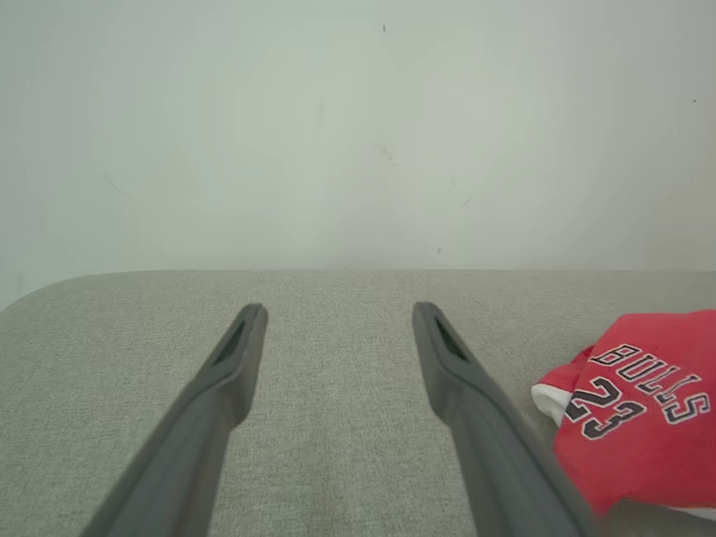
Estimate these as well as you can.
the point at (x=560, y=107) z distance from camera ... 23.8in.
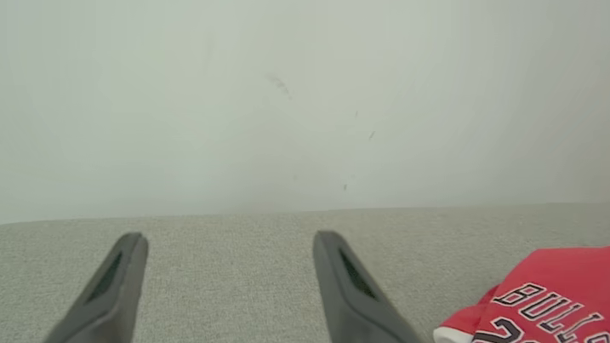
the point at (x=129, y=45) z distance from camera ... 21.4in.
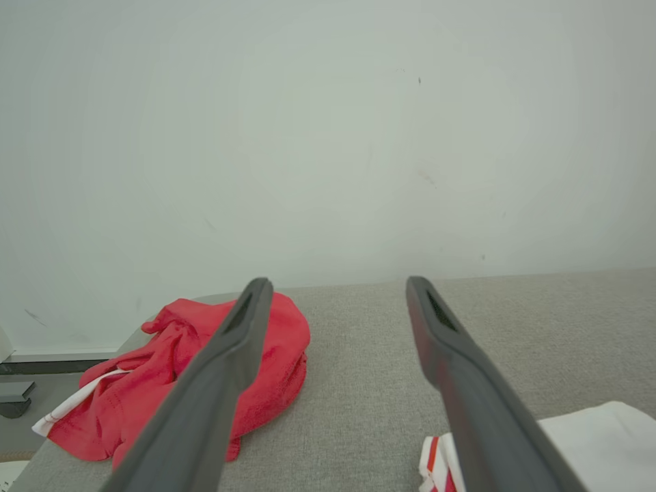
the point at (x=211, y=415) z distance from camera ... 2.5in.
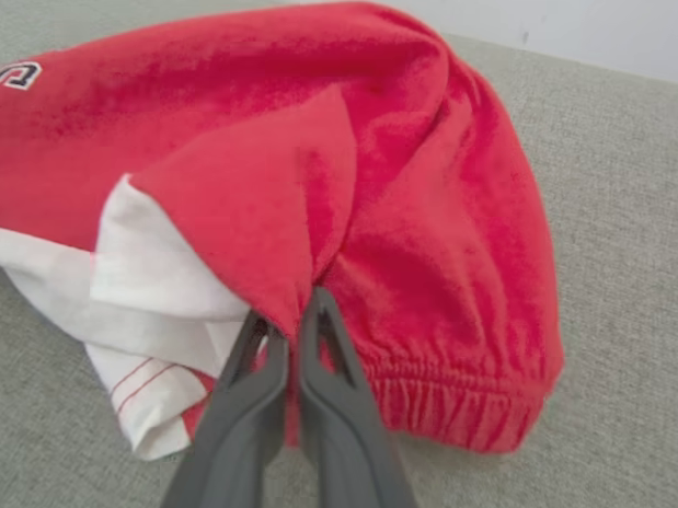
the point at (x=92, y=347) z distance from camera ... 5.3in.
